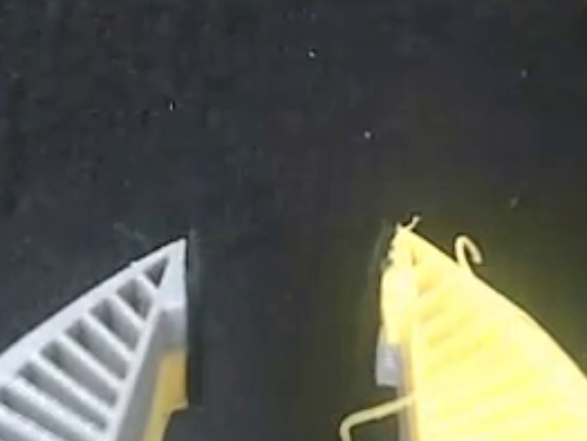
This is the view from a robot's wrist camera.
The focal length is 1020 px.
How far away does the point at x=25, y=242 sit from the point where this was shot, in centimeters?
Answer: 17.8 cm
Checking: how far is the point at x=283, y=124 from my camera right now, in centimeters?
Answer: 18.8 cm
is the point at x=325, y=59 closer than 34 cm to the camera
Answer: yes
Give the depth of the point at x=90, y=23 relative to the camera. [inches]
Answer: 7.3 in
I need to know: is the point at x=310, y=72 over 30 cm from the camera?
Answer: no
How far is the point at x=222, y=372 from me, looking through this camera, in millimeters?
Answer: 178 mm
